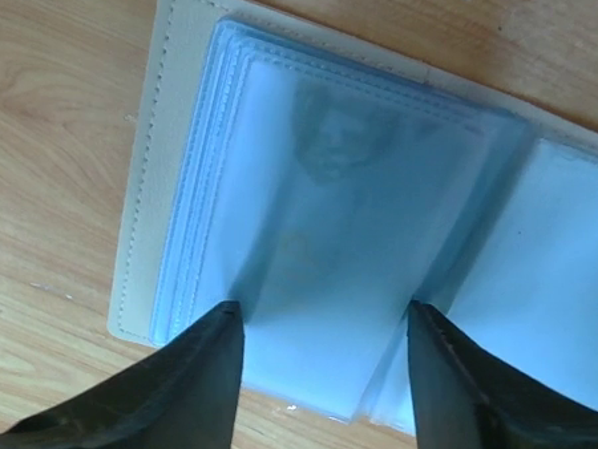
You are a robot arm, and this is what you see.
**Question:** To move the card holder seen at <471, 217> off the picture by the shortest route, should it be slid left or right?
Options: left | right
**Answer:** right

**Question:** Is the left half of the image free of the part of the card holder seen at <471, 217>?
Options: yes | no
**Answer:** yes

